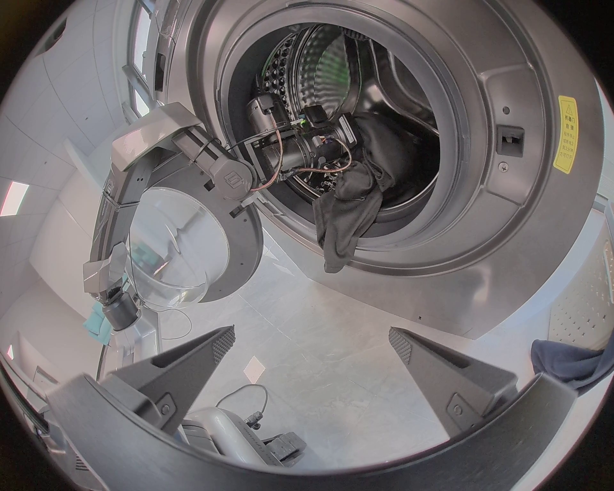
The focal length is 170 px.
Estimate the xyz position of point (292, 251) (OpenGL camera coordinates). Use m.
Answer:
(-0.043, -0.020, -0.496)

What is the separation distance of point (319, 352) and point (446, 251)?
46.3 centimetres

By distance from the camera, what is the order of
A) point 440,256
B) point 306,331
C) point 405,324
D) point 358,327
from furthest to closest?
1. point 306,331
2. point 358,327
3. point 405,324
4. point 440,256

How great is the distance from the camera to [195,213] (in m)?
0.304

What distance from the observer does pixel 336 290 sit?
572mm

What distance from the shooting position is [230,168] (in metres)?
0.193

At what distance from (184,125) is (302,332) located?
2.022 feet

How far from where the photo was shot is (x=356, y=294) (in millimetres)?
475

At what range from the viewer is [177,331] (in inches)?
34.45

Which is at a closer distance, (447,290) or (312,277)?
(447,290)

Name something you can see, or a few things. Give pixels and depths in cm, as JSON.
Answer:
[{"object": "black garment", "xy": [348, 204], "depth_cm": 27.0}]

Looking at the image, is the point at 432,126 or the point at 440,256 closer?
the point at 440,256

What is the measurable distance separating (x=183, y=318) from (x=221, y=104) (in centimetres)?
127.0

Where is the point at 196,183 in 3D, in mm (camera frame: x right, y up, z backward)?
(-214, 120, -275)

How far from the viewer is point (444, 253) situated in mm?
170

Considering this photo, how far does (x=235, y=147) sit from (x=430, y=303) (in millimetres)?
454

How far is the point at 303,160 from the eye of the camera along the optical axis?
212mm

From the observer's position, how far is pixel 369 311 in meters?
0.479
